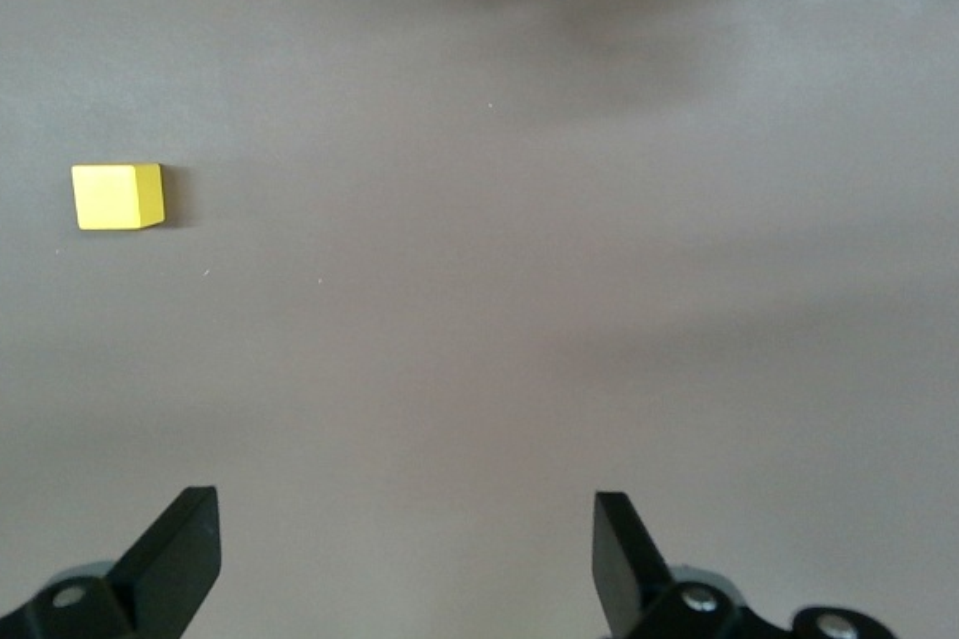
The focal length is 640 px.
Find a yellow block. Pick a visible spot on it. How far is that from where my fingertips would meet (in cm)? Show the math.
Where the fingertips would meet: at (412, 507), depth ≈ 16.4 cm
Yellow block: at (118, 197), depth ≈ 49.7 cm
Forward = object depth − fingertip depth = 49.7 − 16.4 = 33.3 cm
Right of the fingertips ≈ -25.3 cm
Down from the fingertips ≈ -12.1 cm
Distance = √(forward² + right² + down²) = √(33.3² + (-25.3)² + (-12.1)²) = 43.5 cm
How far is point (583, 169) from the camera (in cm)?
54.7
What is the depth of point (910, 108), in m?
0.541
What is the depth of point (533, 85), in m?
0.533
